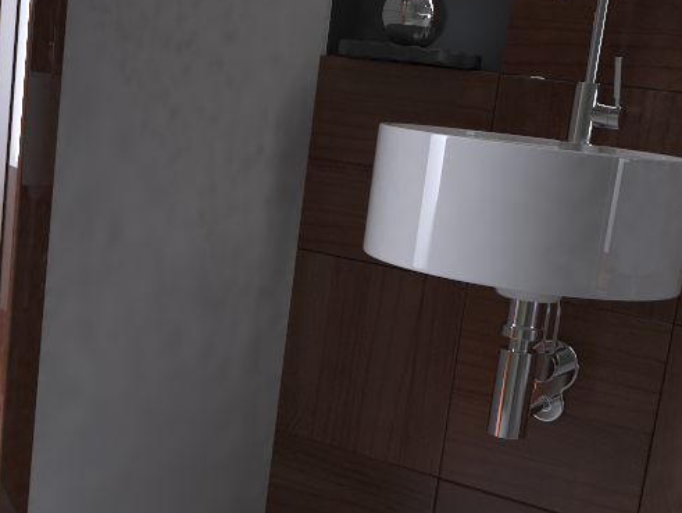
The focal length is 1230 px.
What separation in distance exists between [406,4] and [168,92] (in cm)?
41

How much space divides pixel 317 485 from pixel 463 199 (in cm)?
78

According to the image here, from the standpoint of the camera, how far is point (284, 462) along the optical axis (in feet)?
6.90

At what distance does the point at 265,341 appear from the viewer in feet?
6.67

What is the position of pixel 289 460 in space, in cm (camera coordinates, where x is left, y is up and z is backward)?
(9, -35, -210)

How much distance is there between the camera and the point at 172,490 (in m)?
1.87

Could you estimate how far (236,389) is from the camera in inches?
78.0

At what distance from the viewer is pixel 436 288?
1.94m

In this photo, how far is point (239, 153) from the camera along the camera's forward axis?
6.14 ft

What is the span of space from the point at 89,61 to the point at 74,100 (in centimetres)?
5

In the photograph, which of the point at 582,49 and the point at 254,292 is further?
the point at 254,292

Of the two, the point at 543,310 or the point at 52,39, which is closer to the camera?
the point at 52,39

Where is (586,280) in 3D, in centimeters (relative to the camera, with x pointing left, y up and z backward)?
(-28, -3, -145)

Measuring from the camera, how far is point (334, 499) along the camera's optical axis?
6.76 feet

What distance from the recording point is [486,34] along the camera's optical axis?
2005mm

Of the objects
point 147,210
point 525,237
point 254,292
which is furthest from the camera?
point 254,292

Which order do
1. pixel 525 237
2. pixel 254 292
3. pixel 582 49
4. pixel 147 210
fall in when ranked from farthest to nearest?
1. pixel 254 292
2. pixel 582 49
3. pixel 147 210
4. pixel 525 237

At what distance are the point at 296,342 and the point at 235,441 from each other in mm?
200

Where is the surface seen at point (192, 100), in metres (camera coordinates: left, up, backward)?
(0.21, 0.22, -1.75)

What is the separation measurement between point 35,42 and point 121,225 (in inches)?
11.7

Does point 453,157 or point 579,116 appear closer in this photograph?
point 453,157

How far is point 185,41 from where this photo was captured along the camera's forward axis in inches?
67.3

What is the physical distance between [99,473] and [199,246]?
36cm
